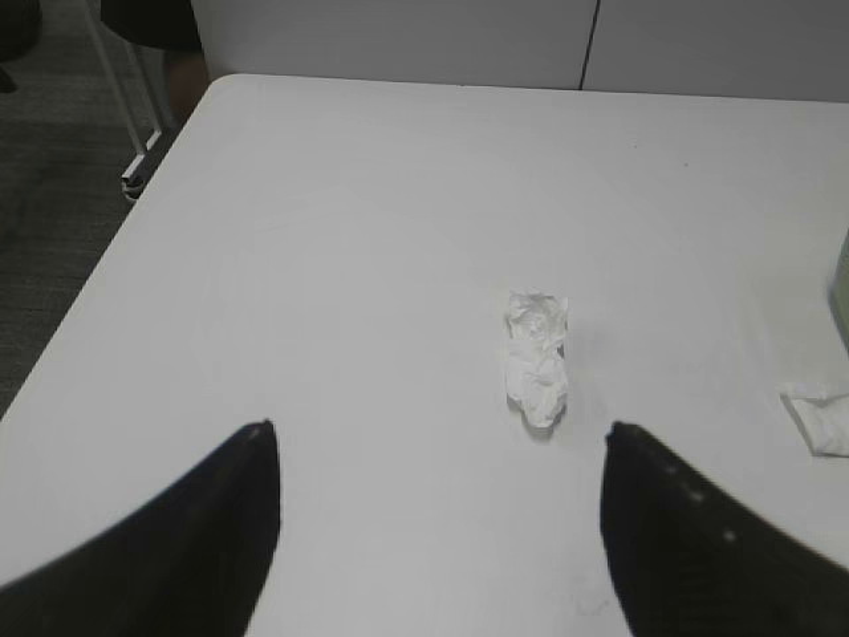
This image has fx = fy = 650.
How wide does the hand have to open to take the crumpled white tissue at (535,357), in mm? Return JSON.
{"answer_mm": 36}
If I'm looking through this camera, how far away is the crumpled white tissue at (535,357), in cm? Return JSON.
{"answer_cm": 41}
